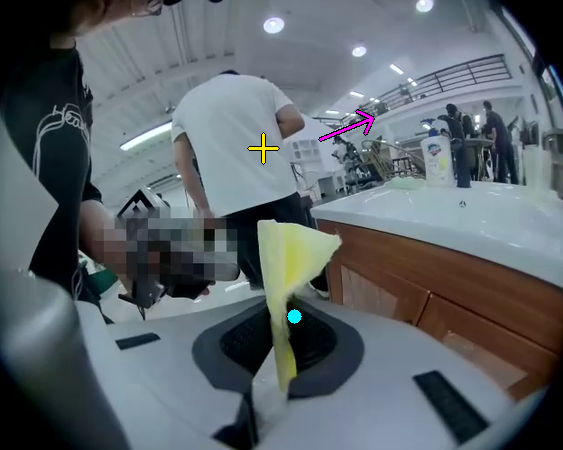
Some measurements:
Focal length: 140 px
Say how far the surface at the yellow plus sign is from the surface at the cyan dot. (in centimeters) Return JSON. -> {"result_cm": 60.1}
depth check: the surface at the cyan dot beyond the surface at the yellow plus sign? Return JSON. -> {"result": false}
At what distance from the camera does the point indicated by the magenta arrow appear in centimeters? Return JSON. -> {"result_cm": 392.8}
